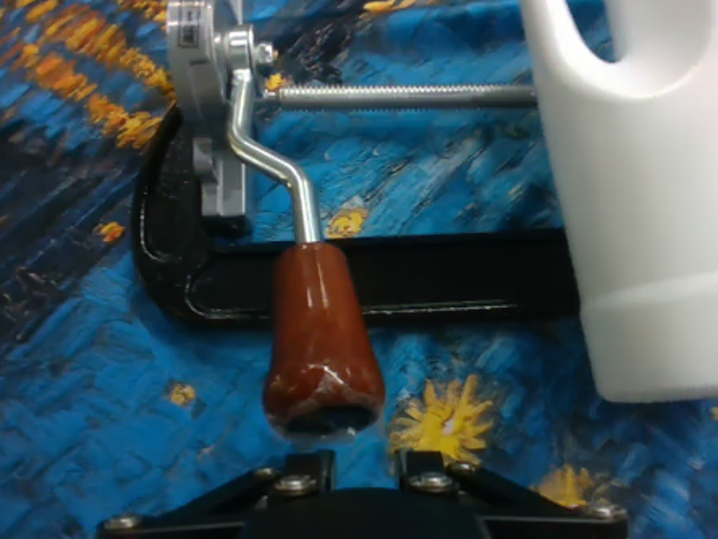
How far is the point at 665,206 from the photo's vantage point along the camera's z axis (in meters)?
0.286

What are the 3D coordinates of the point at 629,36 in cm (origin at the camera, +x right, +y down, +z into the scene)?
(12.0, -10.3, 32.2)

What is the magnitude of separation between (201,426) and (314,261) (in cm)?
13.4

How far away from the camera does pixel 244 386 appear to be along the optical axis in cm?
37.9

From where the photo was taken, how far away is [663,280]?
28.4 cm

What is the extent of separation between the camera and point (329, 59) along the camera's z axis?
423mm

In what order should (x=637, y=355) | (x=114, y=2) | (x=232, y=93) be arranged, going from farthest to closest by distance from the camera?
(x=114, y=2)
(x=232, y=93)
(x=637, y=355)

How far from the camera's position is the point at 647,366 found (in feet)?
0.947

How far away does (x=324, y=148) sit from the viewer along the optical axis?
1.346ft

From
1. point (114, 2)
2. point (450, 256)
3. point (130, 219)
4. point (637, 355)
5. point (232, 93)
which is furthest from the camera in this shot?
point (114, 2)

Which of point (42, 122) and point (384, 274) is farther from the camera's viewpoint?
point (42, 122)

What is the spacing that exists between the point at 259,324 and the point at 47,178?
15.2cm

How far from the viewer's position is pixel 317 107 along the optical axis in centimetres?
40.2

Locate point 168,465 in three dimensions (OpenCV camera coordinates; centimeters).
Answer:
(-9.5, 9.8, 37.2)

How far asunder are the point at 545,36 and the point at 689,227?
0.111 metres

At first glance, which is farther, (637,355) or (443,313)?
(443,313)

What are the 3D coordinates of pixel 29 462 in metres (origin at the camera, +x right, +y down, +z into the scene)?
(-0.166, 0.097, 0.378)

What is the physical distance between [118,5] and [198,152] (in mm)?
138

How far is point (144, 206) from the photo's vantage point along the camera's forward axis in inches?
15.62

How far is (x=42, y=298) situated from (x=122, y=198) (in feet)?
0.223

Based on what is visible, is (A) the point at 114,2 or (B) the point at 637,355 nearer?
(B) the point at 637,355

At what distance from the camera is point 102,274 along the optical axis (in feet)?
1.312

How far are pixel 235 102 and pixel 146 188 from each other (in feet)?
0.276
